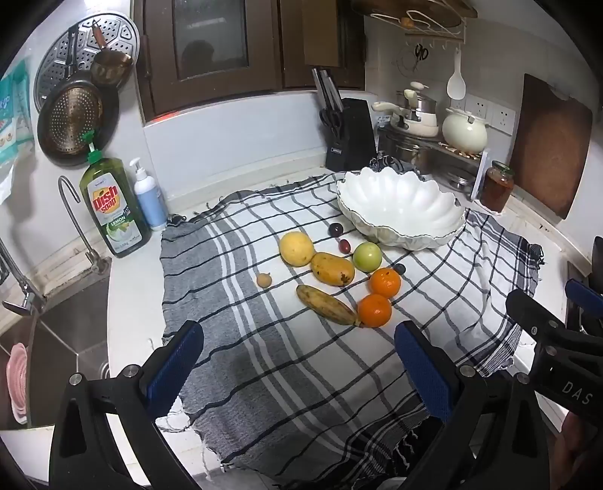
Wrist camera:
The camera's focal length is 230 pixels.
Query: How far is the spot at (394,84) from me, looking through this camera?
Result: I'd say 65.7 cm.
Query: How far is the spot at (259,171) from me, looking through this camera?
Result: I'd say 62.5 cm.
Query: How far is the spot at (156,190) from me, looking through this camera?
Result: I'd say 44.6 cm.
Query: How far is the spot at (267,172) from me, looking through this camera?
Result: I'd say 64.0 cm.
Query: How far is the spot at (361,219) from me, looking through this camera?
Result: I'd say 37.1 cm.
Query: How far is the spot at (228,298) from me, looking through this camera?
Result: I'd say 34.4 cm.
